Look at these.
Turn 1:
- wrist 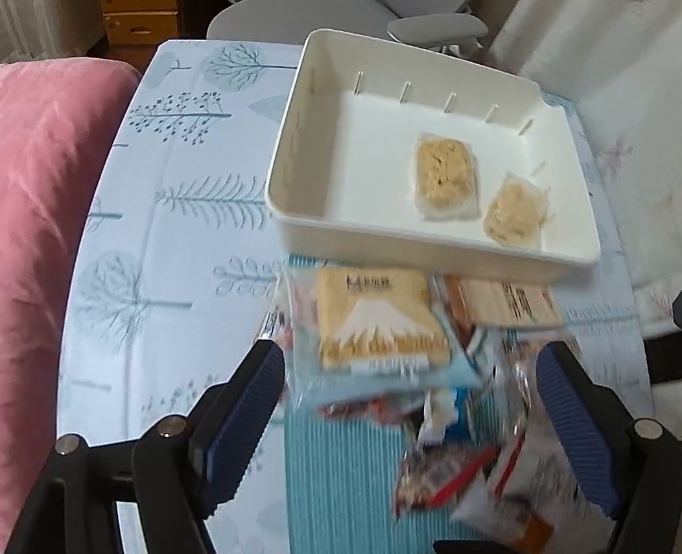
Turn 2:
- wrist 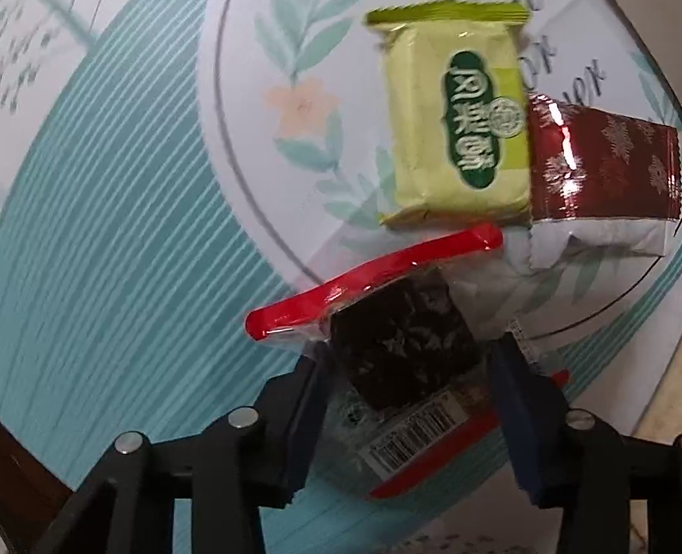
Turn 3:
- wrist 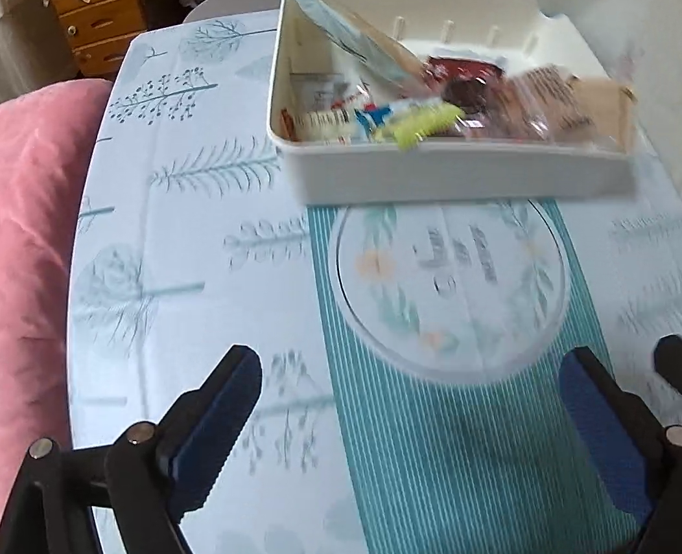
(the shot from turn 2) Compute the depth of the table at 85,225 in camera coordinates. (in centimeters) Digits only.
11
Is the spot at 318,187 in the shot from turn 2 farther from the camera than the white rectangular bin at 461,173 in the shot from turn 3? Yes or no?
no
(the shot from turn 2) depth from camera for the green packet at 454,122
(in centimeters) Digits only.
9
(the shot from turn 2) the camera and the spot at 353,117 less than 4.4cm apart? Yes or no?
no
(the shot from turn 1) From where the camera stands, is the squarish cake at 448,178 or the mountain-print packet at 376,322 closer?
mountain-print packet
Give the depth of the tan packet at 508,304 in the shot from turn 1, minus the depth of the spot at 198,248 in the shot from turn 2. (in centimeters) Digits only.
25
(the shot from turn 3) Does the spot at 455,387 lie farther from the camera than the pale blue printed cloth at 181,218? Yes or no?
no
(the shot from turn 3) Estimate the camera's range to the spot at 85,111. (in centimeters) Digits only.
55
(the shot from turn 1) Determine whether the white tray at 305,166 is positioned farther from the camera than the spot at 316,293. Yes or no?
yes
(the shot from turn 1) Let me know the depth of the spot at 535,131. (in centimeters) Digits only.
45
